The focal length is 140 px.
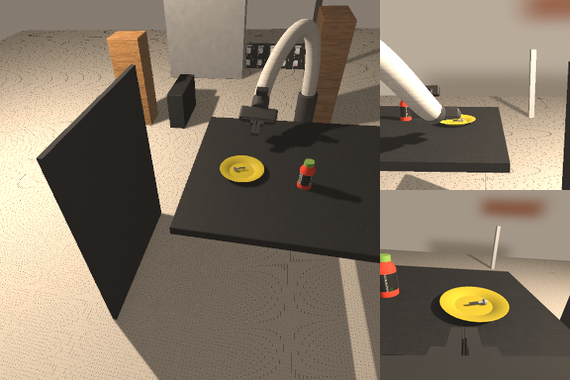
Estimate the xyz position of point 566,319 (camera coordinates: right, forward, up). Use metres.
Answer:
(0.455, 0.713, -0.171)

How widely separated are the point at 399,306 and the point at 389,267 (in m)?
0.09

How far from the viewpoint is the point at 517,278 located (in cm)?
273.8

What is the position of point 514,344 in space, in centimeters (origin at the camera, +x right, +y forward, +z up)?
(6.2, 22.1, -9.4)

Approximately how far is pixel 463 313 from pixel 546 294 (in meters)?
2.17

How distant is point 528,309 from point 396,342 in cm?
27.5

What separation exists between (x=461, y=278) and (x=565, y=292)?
2.37m

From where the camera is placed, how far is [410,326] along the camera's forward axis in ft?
0.76

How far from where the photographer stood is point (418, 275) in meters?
0.47

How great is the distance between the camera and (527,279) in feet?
9.09

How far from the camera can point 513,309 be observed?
0.32 metres

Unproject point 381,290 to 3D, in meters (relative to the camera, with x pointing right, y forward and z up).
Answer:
(-0.215, 0.300, -0.013)

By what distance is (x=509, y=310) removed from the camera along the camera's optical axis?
0.31m

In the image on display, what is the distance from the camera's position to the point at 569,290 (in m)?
2.41

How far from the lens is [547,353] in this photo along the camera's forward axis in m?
0.21

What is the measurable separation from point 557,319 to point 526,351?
135 millimetres

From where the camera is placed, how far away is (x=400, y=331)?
21.7 centimetres
